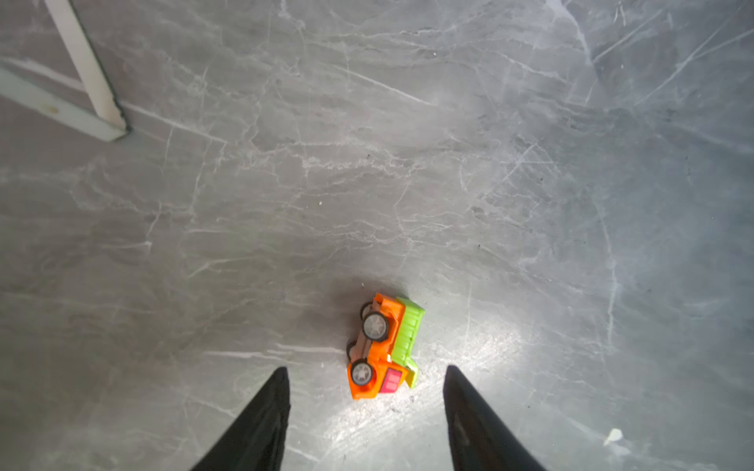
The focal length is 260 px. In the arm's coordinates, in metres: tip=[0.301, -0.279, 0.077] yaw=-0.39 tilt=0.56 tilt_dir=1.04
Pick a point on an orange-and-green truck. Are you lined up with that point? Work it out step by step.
Orange-and-green truck: pixel (384, 347)
Going straight down, the gripper lands at: (362, 346)
Offset right in the picture: about 0.010 m
Offset up in the picture: about 0.001 m
Picture right, in the arm's axes = (cos(yaw), sin(yaw)) = (cos(-0.39), sin(-0.39)) = (0.925, -0.380)
Picture up, in the arm's axes = (-sin(yaw), cos(yaw)) = (0.380, 0.925)
Move = offset right * picture right + offset up * picture up = 0.010 * (0.925, -0.380) + 0.001 * (0.380, 0.925) = (0.010, -0.003) m
Target = tip + move = (0.301, -0.279) + (0.010, -0.003) = (0.311, -0.282) m
Length of the move = sqrt(0.010^2 + (-0.003)^2) = 0.010 m
Lined up (within 0.02 m)? 0.010 < 0.02, so yes
